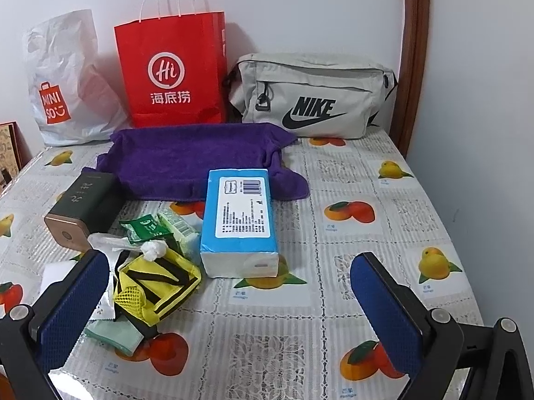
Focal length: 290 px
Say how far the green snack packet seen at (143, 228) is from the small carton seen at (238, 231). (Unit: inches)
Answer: Around 5.7in, point to point.
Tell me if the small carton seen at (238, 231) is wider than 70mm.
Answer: Yes.
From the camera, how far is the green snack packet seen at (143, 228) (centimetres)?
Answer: Looks like 38.8cm.
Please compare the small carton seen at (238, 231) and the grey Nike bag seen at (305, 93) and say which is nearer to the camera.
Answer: The nearer one is the small carton.
